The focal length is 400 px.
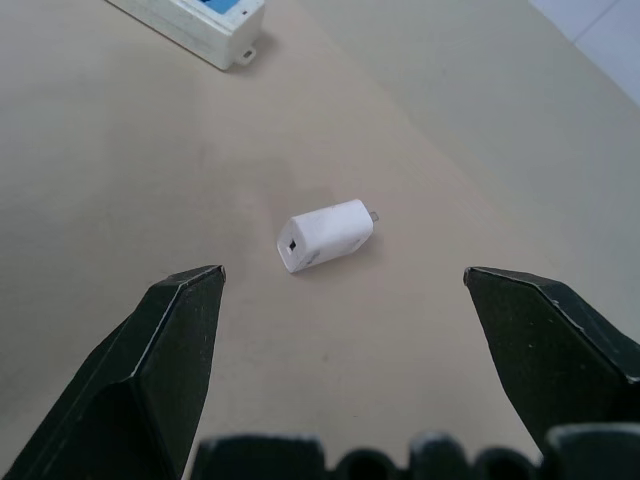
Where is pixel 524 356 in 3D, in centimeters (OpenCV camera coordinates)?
(4.1, 2.3, 7.7)

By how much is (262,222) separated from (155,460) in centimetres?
18.9

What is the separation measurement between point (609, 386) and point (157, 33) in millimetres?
318

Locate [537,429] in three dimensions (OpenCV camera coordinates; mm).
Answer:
(42, 36, 74)

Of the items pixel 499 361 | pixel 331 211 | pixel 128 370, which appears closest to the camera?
pixel 128 370

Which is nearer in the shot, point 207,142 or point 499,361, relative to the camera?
point 499,361

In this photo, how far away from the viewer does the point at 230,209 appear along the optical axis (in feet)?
0.791

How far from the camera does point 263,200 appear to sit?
25.4 cm

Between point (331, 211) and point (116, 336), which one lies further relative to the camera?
point (331, 211)

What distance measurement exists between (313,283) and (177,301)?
0.553 feet

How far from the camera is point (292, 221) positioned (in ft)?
0.723

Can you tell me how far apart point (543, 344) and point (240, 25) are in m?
0.264

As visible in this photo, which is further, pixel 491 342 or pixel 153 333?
pixel 491 342

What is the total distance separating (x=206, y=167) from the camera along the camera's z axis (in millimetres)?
248

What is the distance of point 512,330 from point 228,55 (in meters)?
0.262

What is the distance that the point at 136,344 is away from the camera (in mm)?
63

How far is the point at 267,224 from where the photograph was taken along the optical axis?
0.810 feet

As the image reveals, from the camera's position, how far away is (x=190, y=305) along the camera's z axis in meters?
0.077

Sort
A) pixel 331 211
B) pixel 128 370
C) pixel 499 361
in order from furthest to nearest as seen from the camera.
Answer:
pixel 331 211 > pixel 499 361 > pixel 128 370

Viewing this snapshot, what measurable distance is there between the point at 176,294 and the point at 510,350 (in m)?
0.069

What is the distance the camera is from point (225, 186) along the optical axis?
247mm

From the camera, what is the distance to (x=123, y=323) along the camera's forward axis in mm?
71

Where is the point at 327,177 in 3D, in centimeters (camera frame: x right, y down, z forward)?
(0.9, -4.4, 28.4)
